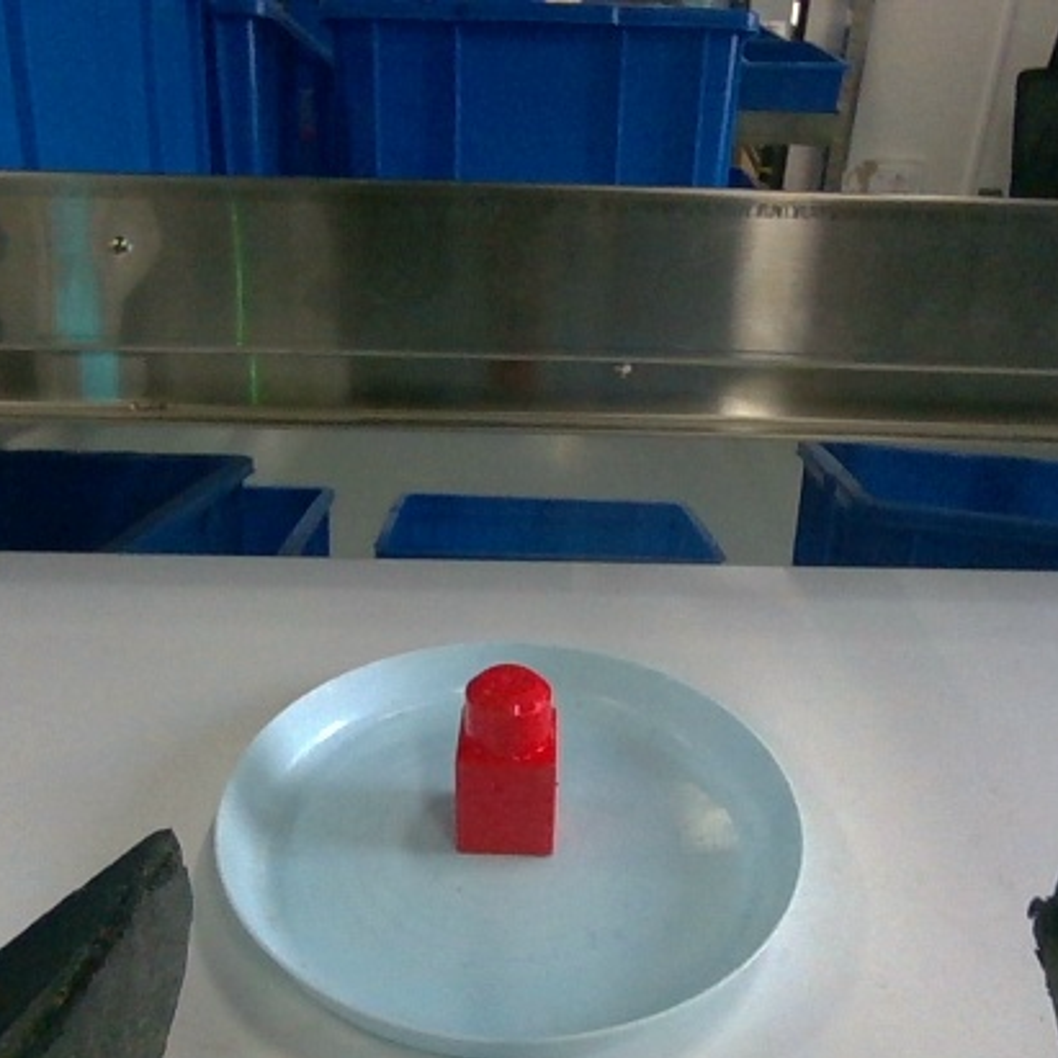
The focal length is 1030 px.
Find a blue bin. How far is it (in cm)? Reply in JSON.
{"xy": [662, 539], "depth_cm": 131.6}
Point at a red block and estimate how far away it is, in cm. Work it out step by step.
Position in the image: (508, 732)
Edges: (507, 665), (507, 853)
Apparent size = 853 - 665 = 188 px
True size ~ 6.1 cm
Distance from the camera = focal length * true size / apparent size = 1030 * 6.1 / 188 = 33.4 cm
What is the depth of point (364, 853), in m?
0.34
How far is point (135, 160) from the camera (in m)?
0.64
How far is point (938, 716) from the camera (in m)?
0.42
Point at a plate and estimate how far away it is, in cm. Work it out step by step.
Position in the image: (456, 953)
Edges: (217, 852), (801, 852)
Apparent size = 801 - 217 = 584 px
True size ~ 18.0 cm
Distance from the camera = focal length * true size / apparent size = 1030 * 18.0 / 584 = 31.7 cm
